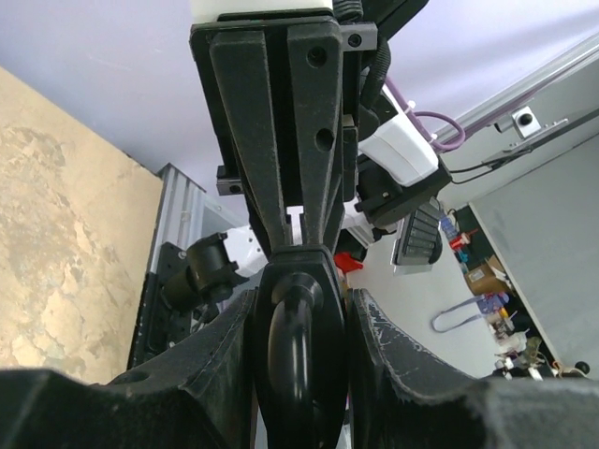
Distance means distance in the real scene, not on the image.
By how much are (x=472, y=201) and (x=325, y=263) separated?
11.818 ft

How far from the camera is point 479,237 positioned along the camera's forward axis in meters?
3.196

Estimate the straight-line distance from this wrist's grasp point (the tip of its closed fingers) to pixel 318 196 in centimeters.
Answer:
4.5

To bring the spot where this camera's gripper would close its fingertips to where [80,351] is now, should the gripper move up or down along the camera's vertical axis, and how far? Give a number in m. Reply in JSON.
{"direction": "down", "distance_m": 0.126}

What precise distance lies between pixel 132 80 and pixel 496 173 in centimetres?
312.4

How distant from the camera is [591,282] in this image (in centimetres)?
259.8

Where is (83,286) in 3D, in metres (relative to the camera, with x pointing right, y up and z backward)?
(-0.281, -0.082, -0.546)

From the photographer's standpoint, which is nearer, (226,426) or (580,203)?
(226,426)

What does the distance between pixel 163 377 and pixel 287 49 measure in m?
0.127

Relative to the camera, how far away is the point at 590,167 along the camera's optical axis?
116.34 inches

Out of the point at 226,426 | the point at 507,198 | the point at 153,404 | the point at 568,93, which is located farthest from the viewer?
the point at 507,198

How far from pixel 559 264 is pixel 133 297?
119.91 inches

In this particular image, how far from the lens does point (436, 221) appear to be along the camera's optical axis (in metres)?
1.018

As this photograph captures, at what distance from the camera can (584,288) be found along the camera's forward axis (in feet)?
8.554

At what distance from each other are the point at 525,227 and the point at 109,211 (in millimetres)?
3156

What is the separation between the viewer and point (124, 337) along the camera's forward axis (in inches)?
21.83

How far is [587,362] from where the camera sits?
94.94 inches

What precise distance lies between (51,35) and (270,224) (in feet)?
2.142

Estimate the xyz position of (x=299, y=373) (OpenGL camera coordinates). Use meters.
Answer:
(0.000, -0.032, -0.087)

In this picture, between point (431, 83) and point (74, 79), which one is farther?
point (431, 83)

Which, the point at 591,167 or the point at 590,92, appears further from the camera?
the point at 591,167

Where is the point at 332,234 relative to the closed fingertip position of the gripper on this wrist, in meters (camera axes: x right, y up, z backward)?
(0.013, 0.021, -0.052)

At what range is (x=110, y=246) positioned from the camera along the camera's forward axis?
2.019ft

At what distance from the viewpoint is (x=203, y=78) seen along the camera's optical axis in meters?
0.174

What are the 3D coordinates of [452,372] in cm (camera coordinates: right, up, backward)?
(2.9, -2.8, -7.3)

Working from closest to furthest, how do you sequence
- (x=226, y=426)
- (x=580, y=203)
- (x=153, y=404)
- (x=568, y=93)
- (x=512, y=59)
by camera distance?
(x=153, y=404), (x=226, y=426), (x=512, y=59), (x=568, y=93), (x=580, y=203)

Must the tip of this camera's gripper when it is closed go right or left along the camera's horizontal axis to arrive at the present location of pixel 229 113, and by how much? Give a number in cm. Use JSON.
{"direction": "left", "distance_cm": 3.2}
